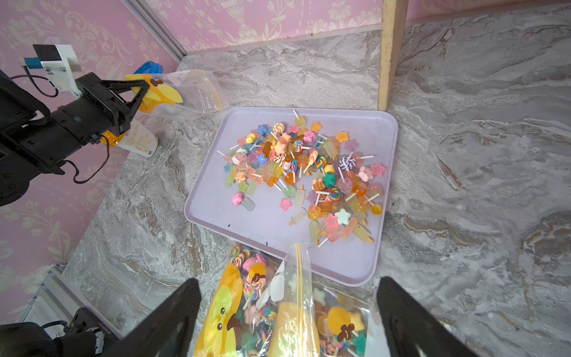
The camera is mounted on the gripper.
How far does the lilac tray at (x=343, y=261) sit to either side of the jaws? Right: 0.084 metres.
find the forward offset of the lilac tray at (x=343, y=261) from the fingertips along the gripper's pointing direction 0.149 metres.
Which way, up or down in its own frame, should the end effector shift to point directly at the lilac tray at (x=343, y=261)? Down.
